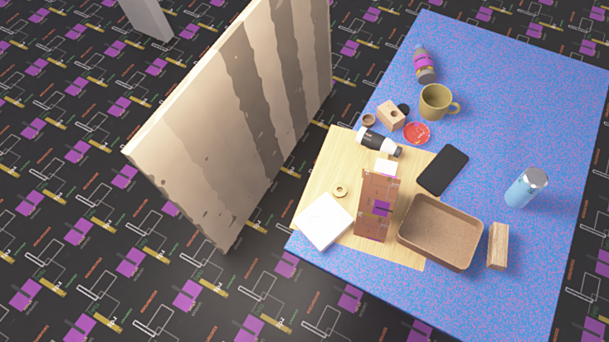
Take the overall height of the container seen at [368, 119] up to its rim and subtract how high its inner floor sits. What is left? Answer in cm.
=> 1.9 cm
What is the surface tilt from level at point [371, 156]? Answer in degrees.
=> 0 degrees
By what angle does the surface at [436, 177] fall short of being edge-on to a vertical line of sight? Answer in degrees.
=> 90 degrees
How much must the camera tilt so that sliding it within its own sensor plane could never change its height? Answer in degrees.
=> 26 degrees
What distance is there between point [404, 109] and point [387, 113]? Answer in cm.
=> 6.8 cm
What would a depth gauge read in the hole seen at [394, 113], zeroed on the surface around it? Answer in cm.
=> 2.5 cm
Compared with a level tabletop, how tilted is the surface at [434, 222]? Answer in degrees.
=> 0 degrees
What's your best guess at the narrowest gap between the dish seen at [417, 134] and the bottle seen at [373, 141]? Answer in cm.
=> 3.4 cm
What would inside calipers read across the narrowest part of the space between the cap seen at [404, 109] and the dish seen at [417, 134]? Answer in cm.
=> 3.0 cm
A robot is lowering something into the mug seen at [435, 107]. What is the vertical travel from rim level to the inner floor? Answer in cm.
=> 6.3 cm
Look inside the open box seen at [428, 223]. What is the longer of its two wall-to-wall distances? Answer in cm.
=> 16.6 cm
